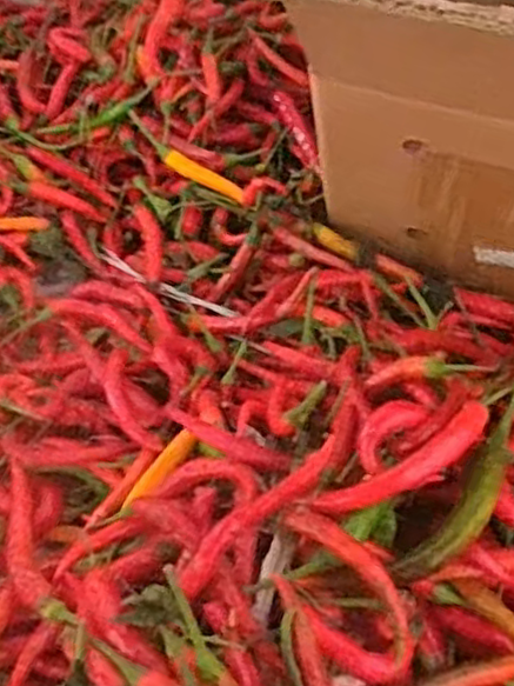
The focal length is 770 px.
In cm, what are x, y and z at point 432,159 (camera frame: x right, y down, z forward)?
(7.9, -8.3, 34.7)

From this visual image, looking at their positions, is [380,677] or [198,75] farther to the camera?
[198,75]

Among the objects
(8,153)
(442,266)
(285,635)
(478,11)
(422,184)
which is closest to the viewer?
(478,11)

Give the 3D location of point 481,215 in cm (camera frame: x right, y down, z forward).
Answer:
(11.1, -6.3, 38.2)

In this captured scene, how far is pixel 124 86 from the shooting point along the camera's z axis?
1.671ft

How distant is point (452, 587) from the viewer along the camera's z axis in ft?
0.91

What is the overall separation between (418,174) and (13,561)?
24.9cm

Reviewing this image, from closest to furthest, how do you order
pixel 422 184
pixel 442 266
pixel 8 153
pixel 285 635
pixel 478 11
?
pixel 478 11
pixel 285 635
pixel 422 184
pixel 442 266
pixel 8 153

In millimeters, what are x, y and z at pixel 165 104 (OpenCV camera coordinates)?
(-59, -155, 491)

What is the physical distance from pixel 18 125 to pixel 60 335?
16.3 centimetres

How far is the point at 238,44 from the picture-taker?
49.6 cm

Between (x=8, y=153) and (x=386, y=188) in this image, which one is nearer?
(x=386, y=188)

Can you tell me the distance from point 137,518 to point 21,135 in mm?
292

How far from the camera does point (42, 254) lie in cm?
48.8

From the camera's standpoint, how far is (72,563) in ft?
1.03

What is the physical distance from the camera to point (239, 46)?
49.8cm

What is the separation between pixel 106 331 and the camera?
1.414 ft

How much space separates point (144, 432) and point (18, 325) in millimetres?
136

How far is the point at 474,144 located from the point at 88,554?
234mm

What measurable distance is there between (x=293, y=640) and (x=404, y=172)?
21.9cm

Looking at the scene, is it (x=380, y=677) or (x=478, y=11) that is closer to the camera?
(x=478, y=11)

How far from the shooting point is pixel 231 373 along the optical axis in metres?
0.39

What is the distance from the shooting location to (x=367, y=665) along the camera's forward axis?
0.844ft
